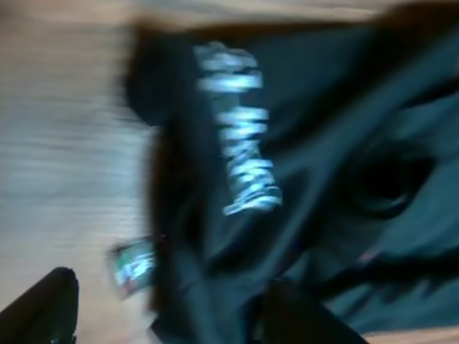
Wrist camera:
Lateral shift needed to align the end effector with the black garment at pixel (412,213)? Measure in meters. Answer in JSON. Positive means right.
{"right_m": 0.085}
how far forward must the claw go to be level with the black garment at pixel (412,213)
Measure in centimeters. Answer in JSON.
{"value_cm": 4.8}
